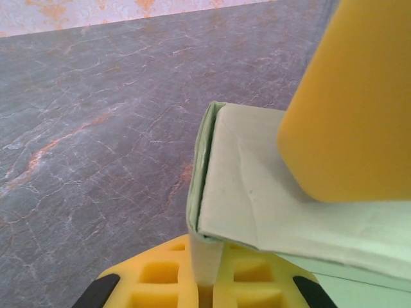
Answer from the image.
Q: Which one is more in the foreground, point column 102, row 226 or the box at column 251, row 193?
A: box at column 251, row 193
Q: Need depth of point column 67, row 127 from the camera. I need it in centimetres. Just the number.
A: 21
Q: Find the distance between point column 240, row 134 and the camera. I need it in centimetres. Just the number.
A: 6
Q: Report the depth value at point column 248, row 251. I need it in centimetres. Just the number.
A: 7
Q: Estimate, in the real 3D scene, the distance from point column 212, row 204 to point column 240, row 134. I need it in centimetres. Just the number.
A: 2
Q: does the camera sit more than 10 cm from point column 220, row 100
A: yes
